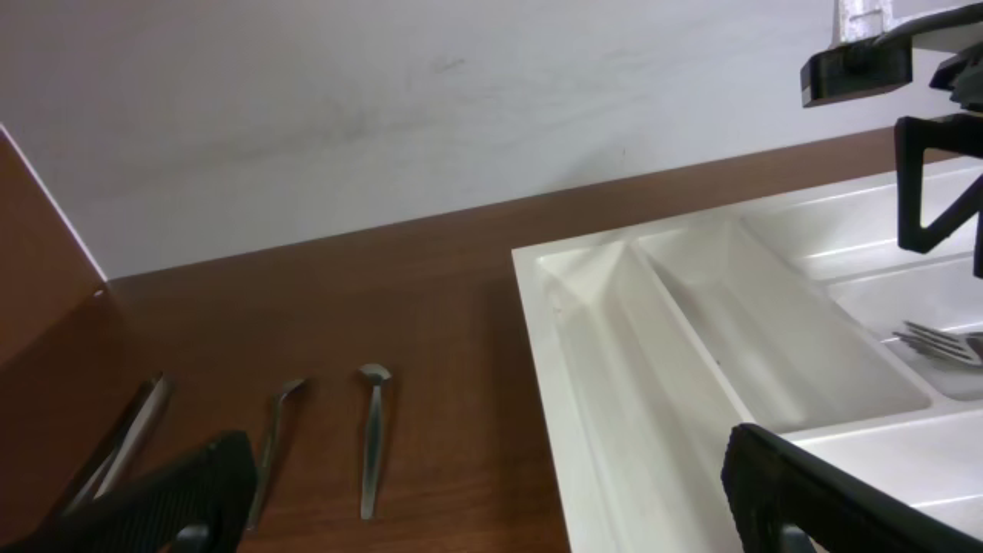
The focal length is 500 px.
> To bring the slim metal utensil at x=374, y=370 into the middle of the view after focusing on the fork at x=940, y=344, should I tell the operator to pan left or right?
Left
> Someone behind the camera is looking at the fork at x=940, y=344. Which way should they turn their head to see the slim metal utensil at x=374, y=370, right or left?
Left
